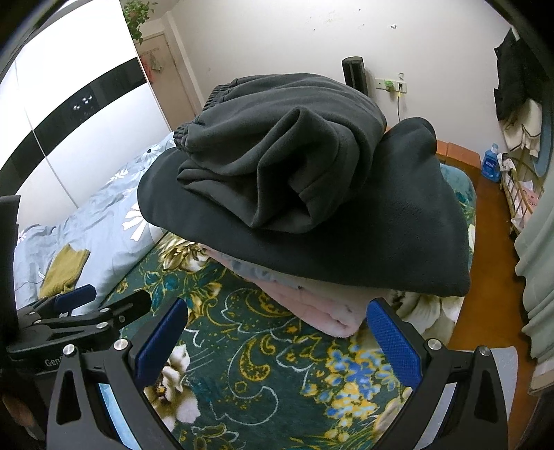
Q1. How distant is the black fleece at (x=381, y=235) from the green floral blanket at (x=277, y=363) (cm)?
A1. approx. 20.5 cm

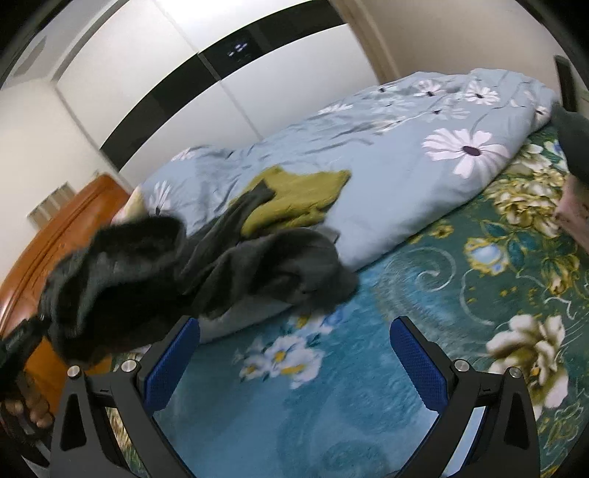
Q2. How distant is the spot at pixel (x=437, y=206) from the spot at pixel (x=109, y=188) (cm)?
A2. approx. 162.5 cm

